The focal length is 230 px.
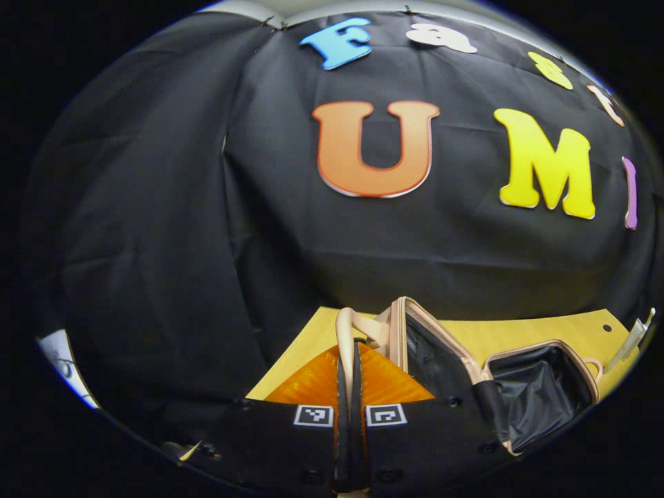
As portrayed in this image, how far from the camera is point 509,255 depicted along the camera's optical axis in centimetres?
37.1

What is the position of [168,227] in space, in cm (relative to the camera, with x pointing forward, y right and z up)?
(37.9, -36.0, 5.3)

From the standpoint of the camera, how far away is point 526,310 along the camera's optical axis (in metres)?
0.381

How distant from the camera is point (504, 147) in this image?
31.7 cm

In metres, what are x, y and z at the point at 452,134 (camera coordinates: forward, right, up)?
(0.358, 0.249, 0.283)

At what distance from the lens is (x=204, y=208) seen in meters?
0.454

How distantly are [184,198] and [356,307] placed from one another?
51.1 centimetres

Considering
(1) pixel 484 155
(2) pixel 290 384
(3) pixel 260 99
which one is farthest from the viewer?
(3) pixel 260 99

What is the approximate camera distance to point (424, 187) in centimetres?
41.0

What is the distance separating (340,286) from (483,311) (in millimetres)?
371

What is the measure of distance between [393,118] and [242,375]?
899 millimetres

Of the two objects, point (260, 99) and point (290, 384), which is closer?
point (290, 384)

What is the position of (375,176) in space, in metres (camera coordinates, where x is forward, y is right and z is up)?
(0.440, 0.090, 0.177)

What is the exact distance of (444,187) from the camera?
39.5 centimetres

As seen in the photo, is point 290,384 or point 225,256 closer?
point 290,384

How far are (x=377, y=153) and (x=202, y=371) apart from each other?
76.8cm

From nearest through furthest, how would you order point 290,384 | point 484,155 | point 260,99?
point 290,384 < point 484,155 < point 260,99

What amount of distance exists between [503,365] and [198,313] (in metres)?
0.662

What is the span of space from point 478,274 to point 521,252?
126mm

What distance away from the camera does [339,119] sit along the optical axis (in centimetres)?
43.1

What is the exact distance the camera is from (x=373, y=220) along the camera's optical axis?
1.522 feet

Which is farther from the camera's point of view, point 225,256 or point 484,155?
point 225,256

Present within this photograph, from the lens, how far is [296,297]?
581 mm
